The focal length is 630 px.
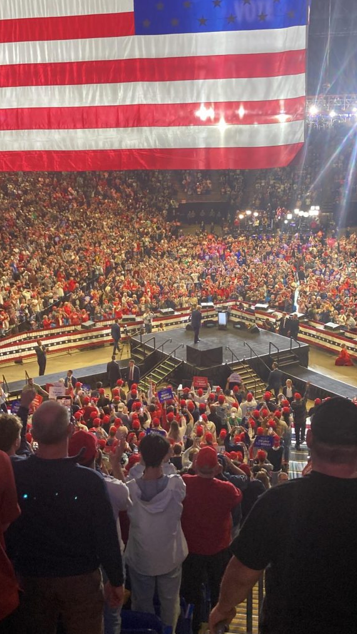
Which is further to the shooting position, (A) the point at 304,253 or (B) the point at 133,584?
(A) the point at 304,253

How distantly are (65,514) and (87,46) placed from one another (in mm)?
6841

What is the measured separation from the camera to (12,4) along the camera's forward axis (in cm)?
815

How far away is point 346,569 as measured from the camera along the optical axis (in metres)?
2.19

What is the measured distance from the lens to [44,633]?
3095mm

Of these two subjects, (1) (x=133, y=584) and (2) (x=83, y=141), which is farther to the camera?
(2) (x=83, y=141)

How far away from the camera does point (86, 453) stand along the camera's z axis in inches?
151

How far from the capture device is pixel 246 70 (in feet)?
26.2

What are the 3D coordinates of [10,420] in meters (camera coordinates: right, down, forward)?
(-0.94, 0.58, 3.57)

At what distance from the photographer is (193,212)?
1590 inches

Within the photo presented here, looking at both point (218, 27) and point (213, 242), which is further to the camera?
point (213, 242)

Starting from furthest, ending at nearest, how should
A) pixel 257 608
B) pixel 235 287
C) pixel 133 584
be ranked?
pixel 235 287 → pixel 257 608 → pixel 133 584

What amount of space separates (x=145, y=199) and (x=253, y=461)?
101ft

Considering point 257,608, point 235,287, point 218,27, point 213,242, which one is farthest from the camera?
point 213,242

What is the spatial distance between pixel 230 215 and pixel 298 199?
15.0 ft

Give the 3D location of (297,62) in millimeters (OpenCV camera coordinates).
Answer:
(1489, -3200, 7818)

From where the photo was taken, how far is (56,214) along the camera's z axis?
32647mm

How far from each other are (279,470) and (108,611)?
23.3ft

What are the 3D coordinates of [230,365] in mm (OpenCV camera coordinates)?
(1639, 1526, 20001)

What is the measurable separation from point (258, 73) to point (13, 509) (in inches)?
265

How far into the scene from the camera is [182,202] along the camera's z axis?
40.7 m

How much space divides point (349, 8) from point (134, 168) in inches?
1242

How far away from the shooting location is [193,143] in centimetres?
828
